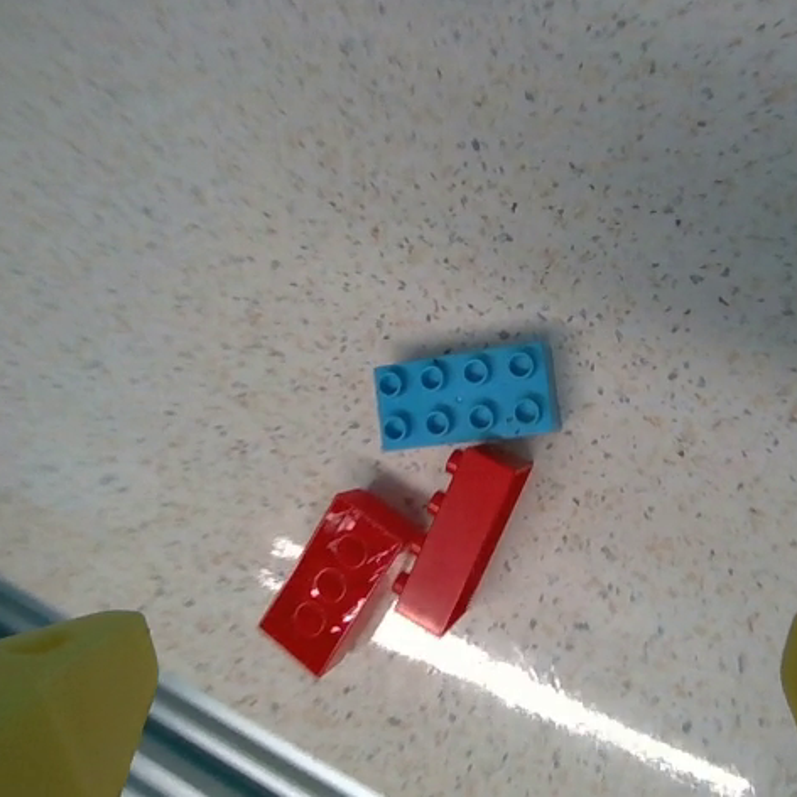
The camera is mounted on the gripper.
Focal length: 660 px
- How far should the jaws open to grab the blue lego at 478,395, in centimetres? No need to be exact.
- roughly 3 cm
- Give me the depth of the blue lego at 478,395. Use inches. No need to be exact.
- The depth is 9 in.
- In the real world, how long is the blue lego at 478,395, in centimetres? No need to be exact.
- Roughly 6 cm.
